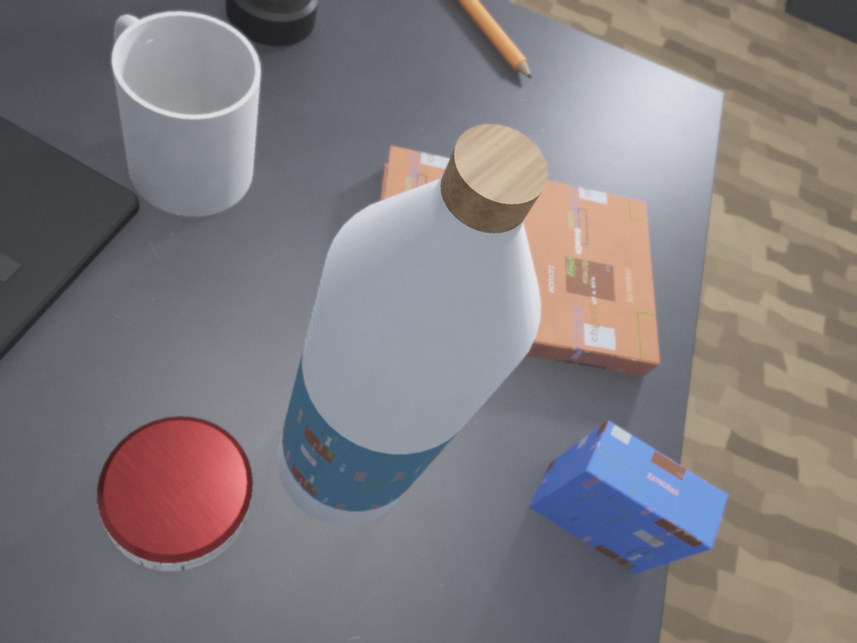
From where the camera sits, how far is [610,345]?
562mm

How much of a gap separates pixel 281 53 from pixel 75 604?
44.8 centimetres

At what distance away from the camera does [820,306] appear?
150.3 centimetres

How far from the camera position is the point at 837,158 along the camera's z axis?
172.1cm

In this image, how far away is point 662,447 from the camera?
562 millimetres

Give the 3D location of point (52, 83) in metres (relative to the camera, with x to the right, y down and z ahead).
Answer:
(-0.283, -0.179, 0.571)

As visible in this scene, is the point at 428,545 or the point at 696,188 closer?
the point at 428,545

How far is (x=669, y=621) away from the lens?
1.14 metres

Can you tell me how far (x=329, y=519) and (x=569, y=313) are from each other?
232mm

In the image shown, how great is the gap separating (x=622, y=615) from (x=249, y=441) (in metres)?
0.27

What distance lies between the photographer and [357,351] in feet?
0.90

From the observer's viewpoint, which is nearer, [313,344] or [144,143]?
[313,344]

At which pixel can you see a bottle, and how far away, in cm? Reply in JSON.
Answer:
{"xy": [413, 329], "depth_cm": 26.3}

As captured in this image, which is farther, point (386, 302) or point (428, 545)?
point (428, 545)

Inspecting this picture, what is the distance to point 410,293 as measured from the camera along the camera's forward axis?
0.26m

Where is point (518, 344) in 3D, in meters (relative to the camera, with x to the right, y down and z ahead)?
(0.034, 0.009, 0.285)

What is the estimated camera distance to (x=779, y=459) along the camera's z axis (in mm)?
1317

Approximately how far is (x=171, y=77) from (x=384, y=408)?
0.36 meters

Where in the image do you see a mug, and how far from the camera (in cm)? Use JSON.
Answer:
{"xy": [187, 83], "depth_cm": 54.8}
